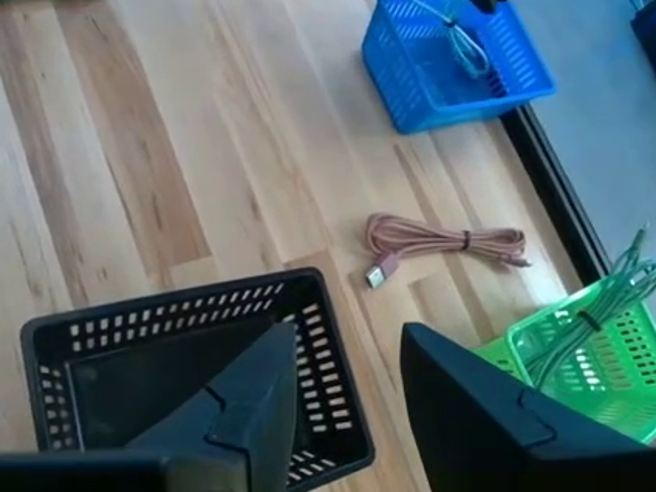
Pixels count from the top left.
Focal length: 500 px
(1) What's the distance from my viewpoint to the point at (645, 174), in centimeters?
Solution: 222.5
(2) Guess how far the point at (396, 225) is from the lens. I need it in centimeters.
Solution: 39.3
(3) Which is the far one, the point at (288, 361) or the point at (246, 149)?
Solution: point at (246, 149)
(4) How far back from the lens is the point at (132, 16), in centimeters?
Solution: 35.9
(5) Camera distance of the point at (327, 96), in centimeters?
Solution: 41.5
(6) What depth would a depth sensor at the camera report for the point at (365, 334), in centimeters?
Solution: 35.8
